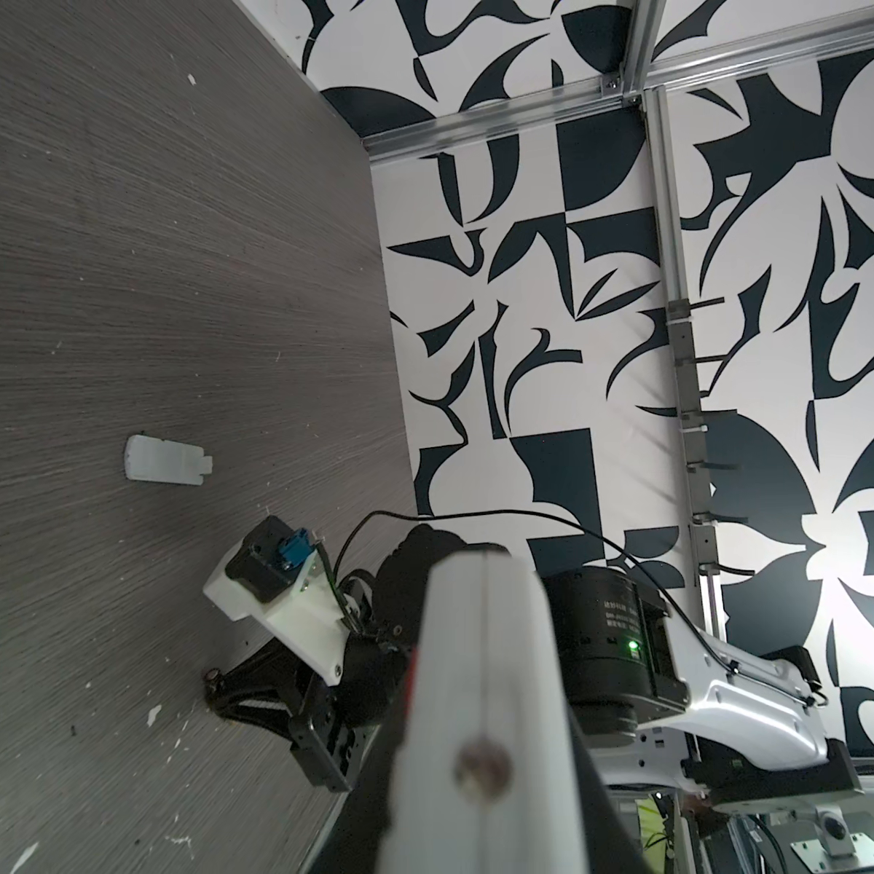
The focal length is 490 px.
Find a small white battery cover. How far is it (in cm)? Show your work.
Location: (165, 459)
Edge pixels: (124, 456), (212, 463)
Apparent span = sqrt((212 - 124)^2 + (463 - 456)^2) = 88 px
True span: about 5.9 cm
Distance = focal length * true span / apparent span = 490 * 5.9 / 88 = 32.9 cm
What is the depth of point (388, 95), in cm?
70.1
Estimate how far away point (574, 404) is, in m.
0.803
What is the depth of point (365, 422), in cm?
63.8
